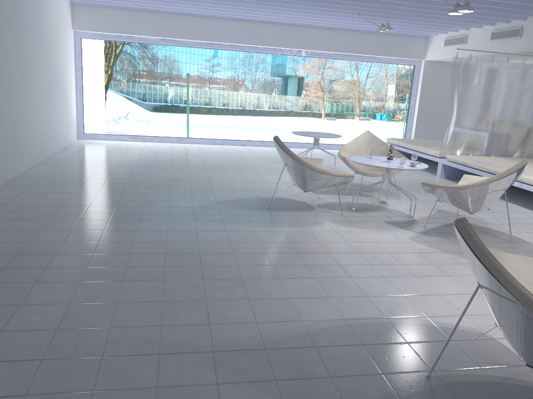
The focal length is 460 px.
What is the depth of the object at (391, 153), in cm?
497.4
